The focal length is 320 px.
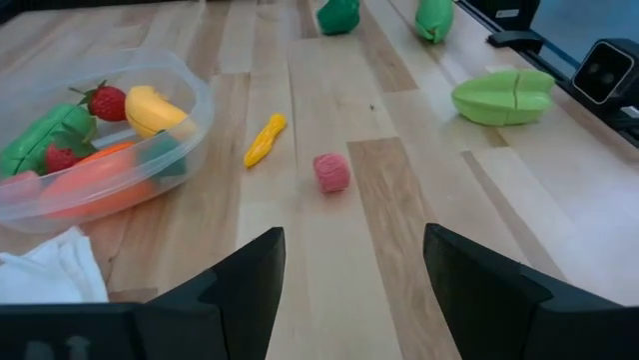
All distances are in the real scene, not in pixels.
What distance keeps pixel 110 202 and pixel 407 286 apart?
19.8cm

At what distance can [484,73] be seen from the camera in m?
0.36

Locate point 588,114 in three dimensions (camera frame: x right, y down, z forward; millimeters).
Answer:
(253, -65, 304)

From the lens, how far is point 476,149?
0.27 m

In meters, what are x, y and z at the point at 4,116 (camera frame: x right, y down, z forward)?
(-0.281, -0.059, 0.284)

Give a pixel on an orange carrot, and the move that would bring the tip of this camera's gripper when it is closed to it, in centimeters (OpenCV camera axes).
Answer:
(95, 175), offset (-15.0, -2.4, 8.8)

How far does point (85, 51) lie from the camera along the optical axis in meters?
0.44

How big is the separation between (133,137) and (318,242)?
19.7 cm

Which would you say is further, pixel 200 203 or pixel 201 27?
pixel 201 27

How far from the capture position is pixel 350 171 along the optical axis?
0.850 feet

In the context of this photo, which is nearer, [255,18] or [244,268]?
[244,268]

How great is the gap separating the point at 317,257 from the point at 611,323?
0.17 m

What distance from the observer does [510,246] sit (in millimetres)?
209

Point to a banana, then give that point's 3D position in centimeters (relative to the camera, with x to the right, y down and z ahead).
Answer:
(155,110), at (-13.6, -5.9, 26.0)

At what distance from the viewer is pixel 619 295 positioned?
185mm

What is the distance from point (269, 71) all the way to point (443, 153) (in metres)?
0.22

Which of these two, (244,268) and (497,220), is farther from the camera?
(497,220)

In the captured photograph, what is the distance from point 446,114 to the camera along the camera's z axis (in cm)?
30.9

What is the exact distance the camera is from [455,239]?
0.09m
